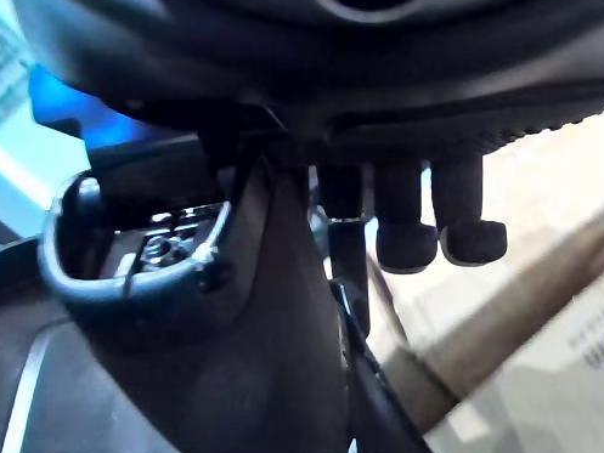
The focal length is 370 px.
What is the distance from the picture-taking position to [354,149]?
65 millimetres

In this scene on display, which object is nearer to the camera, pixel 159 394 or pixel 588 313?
pixel 159 394

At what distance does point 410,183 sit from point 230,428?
0.288 feet

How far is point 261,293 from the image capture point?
0.207ft

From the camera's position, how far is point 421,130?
5.9cm

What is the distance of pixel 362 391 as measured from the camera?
79 millimetres

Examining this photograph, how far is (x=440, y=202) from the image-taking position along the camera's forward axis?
0.116 m

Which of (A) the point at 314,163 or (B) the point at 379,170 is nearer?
(A) the point at 314,163

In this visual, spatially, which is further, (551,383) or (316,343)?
(551,383)

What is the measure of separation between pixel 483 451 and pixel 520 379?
2.9 cm

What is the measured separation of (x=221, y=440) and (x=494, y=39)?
0.081 meters

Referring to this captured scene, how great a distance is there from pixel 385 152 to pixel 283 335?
0.126 feet

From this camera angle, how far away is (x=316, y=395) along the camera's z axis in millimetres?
80

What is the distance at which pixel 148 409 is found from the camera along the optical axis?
0.068 meters

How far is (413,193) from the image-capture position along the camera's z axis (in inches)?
4.88

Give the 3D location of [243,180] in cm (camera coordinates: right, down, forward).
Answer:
(-0.9, -0.7, 6.1)

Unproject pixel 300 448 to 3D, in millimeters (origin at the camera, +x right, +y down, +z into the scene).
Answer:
(0, 48, 81)

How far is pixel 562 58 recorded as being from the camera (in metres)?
0.046

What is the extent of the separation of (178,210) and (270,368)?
33mm

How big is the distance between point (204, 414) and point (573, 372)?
124mm

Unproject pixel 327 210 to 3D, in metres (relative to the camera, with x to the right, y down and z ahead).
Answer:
(0.009, -0.006, 0.132)
